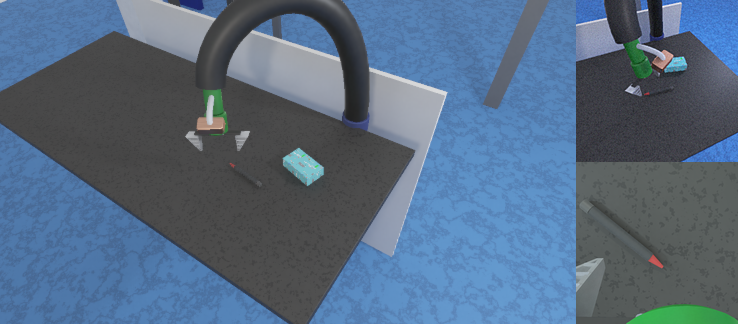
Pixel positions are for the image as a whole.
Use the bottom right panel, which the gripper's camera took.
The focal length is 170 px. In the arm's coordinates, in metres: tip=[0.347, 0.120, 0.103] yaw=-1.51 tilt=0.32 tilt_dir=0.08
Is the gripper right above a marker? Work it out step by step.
Marker: at (619, 233)
Where the gripper would land: (667, 236)
Error right in the image ≈ -0.060 m
Error up in the image ≈ 0.005 m
Image right, in the arm's axes = (cos(yaw), sin(yaw)) = (cos(-1.51), sin(-1.51)) = (0.061, -0.998)
Image up, in the arm's axes = (-sin(yaw), cos(yaw)) = (0.998, 0.061)
Move = error right * image right + error up * image up = -0.060 * (0.061, -0.998) + 0.005 * (0.998, 0.061) = (0.001, 0.060) m
New position = tip + move = (0.347, 0.120) + (0.001, 0.060) = (0.348, 0.180) m
Length of the move = sqrt(0.001^2 + 0.060^2) = 0.060 m
Lined up (within 0.02 m)? 0.060 >= 0.02, so no
